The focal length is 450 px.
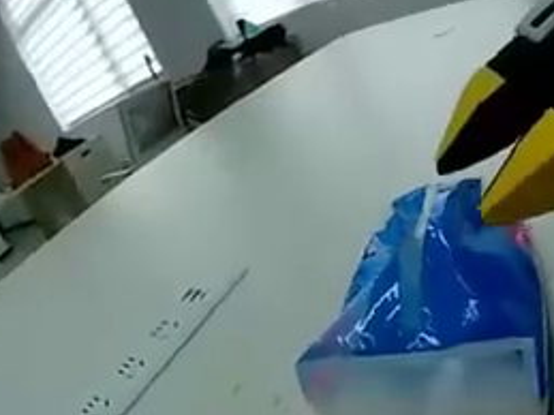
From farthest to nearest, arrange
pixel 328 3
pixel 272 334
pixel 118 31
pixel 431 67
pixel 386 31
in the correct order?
pixel 118 31
pixel 328 3
pixel 386 31
pixel 431 67
pixel 272 334

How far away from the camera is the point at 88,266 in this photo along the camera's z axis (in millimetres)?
564

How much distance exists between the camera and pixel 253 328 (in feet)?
0.985

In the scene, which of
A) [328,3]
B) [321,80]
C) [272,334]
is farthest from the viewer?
[328,3]

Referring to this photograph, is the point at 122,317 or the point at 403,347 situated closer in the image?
the point at 403,347

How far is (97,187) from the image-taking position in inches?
114.72

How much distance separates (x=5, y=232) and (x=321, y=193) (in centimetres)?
272.3

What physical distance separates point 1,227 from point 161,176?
7.506 ft

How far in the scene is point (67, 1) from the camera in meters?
3.119

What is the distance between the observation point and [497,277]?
16.7 centimetres

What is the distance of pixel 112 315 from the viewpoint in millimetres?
410

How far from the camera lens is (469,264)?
0.171 metres

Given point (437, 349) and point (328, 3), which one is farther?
point (328, 3)

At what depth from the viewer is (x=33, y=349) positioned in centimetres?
41.7

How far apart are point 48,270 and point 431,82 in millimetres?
653

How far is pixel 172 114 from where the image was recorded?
2439 mm

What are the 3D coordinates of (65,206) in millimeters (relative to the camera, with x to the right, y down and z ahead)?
(-1414, -22, 2807)

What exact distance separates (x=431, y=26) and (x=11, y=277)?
3.749 ft

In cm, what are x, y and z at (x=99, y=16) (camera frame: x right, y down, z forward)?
(-133.5, -147.3, 305.0)

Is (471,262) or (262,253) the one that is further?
(262,253)

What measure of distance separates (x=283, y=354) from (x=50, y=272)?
0.500 meters

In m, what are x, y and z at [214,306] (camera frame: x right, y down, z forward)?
(-0.049, 0.078, 0.347)

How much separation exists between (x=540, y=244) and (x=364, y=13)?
215.4 cm
